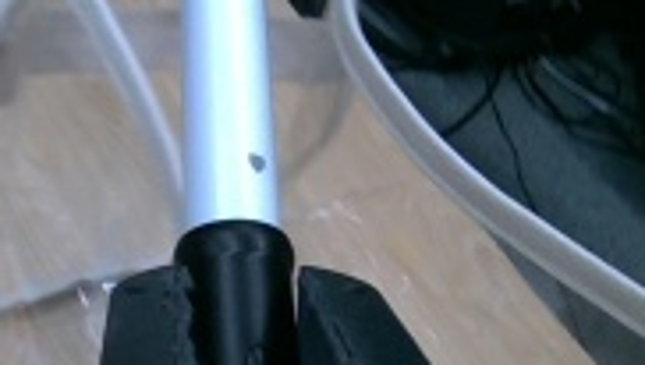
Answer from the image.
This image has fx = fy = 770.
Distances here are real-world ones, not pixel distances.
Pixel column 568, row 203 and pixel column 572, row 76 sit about 17.9 inches from each other.
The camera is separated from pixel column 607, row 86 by 82.4 inches.
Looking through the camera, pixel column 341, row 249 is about 17.9 inches away.
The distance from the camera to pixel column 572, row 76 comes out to 81.9 inches.
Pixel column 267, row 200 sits 5.2 inches from the camera.
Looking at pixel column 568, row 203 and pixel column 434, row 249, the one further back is pixel column 568, row 203.
